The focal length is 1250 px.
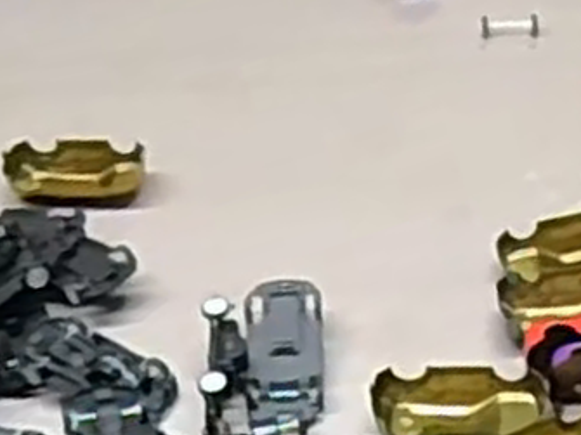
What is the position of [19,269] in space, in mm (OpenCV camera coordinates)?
(-111, 22, 527)

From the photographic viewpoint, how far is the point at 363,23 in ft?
2.259

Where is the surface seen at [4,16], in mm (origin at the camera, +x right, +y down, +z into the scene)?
(-159, -113, 718)

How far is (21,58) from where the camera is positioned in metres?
0.684

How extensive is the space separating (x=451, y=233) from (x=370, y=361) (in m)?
0.090

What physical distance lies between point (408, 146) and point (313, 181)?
0.173 feet

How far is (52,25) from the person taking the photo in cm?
70.8

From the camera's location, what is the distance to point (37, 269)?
521 mm

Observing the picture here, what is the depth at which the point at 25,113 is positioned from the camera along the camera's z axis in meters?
0.645

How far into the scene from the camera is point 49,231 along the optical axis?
0.545 meters

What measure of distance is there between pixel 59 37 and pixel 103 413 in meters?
0.304

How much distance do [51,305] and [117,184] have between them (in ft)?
0.263

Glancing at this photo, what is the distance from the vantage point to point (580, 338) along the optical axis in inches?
18.31

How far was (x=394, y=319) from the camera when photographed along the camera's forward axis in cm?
51.0

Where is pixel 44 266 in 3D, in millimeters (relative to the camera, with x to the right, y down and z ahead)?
(-101, 20, 523)

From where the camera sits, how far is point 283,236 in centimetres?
56.7

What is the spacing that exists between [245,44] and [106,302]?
0.206 metres

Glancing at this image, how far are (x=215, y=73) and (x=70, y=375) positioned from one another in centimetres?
22.5
